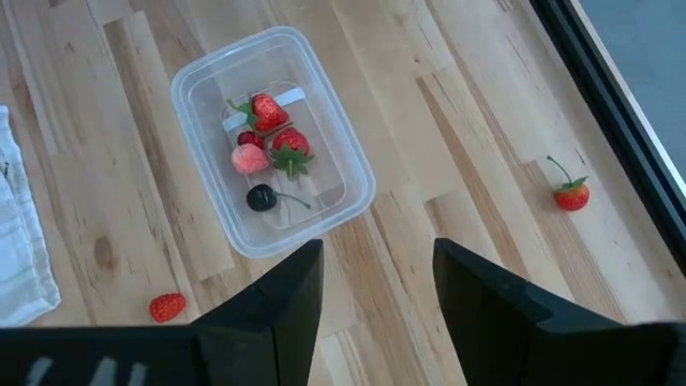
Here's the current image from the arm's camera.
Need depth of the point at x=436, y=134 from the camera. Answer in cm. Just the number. 33.2
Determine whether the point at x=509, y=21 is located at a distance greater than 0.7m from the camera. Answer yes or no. No.
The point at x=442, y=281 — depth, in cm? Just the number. 9.6
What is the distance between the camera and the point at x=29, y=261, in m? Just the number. 0.304
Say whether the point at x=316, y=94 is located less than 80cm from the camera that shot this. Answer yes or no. Yes.
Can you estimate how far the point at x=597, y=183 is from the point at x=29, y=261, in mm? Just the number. 522
